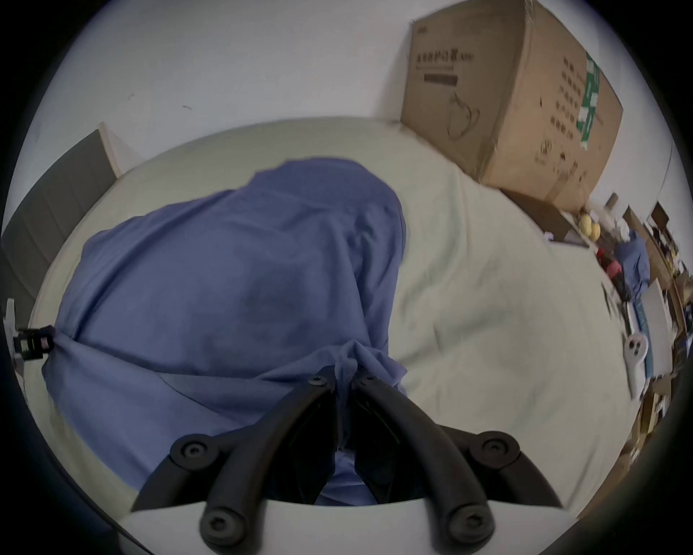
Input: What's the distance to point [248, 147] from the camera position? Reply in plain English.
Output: 0.382m from the camera.
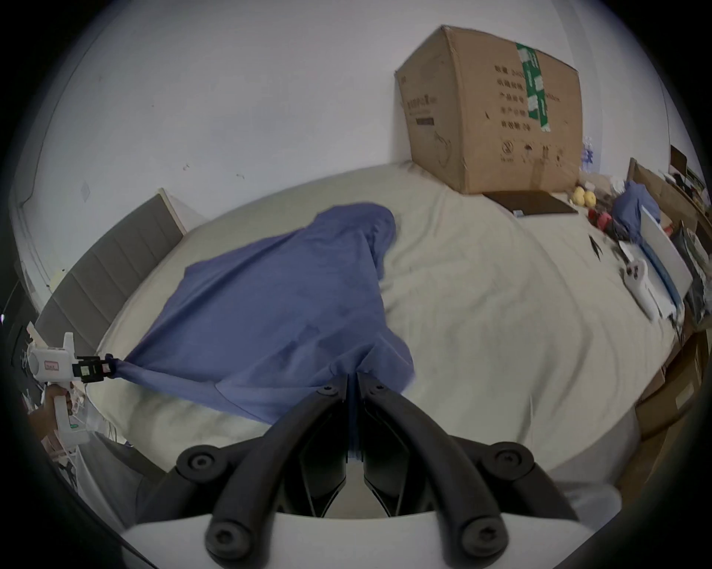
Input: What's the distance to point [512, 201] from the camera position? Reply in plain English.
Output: 0.439m from the camera.
